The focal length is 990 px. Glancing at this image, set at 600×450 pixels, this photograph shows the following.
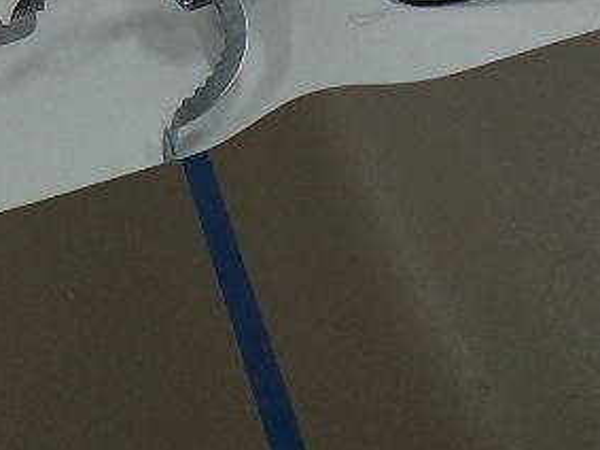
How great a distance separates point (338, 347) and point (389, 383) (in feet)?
0.07

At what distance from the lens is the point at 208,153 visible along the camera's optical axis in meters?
0.37

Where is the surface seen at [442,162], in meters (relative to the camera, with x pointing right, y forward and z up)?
(0.051, 0.355, 0.022)

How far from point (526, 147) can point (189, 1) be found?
27.0cm

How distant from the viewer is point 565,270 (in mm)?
318

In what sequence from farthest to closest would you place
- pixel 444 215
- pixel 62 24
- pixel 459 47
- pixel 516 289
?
pixel 62 24
pixel 459 47
pixel 444 215
pixel 516 289

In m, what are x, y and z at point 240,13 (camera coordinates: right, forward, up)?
(-0.032, 0.561, 0.115)

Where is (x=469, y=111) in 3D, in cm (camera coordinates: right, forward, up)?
(6.3, 36.9, 4.1)

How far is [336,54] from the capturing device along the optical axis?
56.1cm

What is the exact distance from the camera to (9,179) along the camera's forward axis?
1.747 ft

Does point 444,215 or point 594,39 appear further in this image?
point 594,39

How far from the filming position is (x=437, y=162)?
35.5 cm

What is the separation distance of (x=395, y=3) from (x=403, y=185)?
260 mm

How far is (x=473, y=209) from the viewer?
13.37 inches

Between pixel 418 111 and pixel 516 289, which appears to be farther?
pixel 418 111

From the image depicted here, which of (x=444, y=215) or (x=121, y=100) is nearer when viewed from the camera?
(x=444, y=215)

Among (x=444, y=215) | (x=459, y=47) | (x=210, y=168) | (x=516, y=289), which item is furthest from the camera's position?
(x=459, y=47)

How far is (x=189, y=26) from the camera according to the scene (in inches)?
23.32

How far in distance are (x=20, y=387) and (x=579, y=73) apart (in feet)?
0.76

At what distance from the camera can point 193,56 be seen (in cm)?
57.5

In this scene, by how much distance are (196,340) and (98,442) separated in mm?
45

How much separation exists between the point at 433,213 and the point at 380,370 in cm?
6.5

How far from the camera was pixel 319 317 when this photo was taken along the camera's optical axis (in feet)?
1.05
